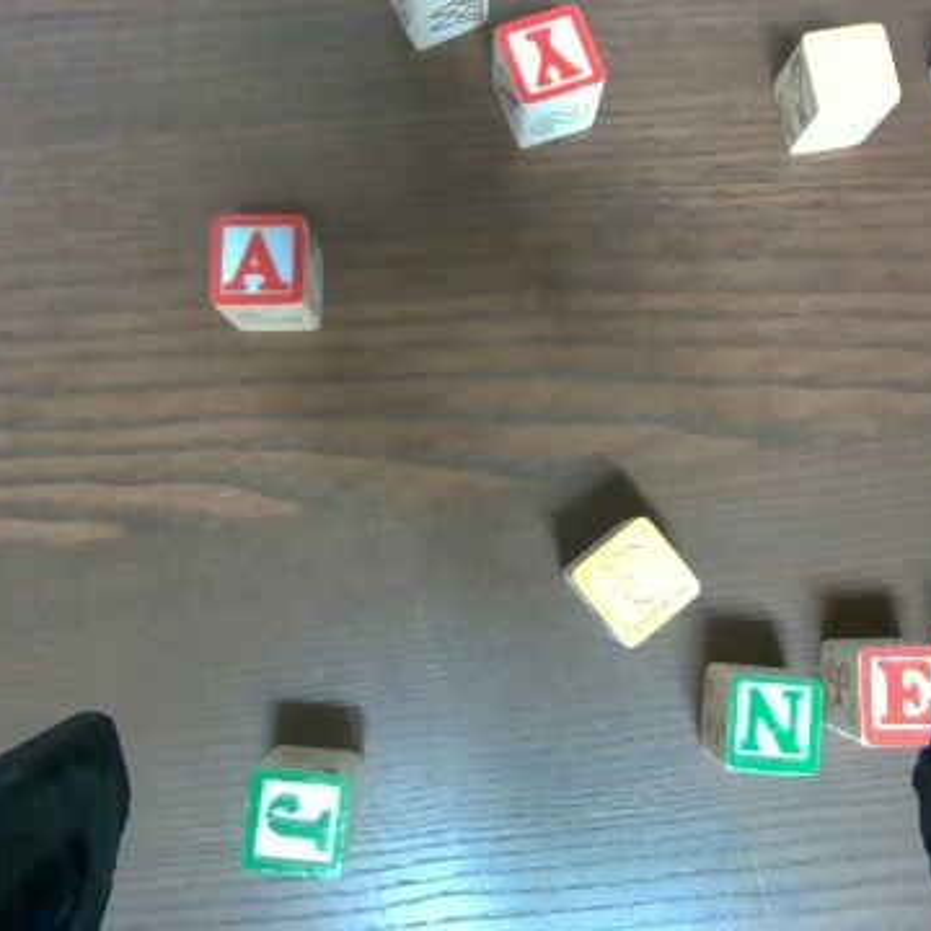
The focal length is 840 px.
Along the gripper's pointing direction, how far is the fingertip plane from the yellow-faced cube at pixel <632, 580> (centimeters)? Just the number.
14.8
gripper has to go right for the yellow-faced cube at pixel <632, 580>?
yes
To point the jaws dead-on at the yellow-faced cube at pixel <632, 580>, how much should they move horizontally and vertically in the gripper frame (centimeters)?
right: 3.6 and down: 7.4
